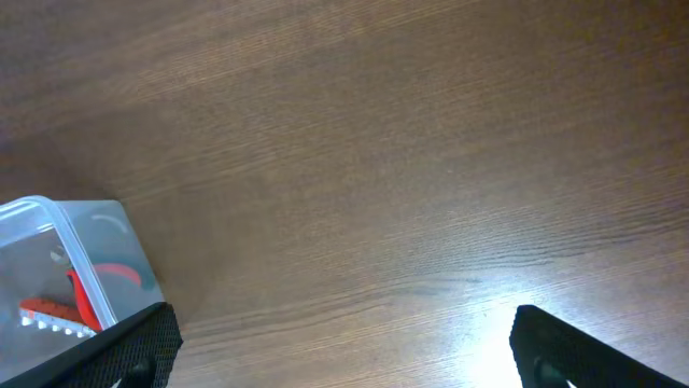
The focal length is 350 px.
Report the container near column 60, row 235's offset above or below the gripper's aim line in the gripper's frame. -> down 7.1 cm
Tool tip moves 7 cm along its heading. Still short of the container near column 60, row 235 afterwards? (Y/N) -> Y
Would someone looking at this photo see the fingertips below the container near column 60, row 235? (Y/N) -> Y
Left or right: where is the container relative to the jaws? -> left
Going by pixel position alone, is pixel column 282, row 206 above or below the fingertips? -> above
